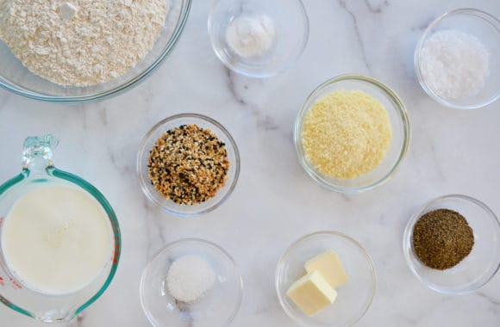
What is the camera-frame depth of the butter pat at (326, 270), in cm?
64.8
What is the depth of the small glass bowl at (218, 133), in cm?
65.4
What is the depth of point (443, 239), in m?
0.657
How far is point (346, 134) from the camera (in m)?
0.631
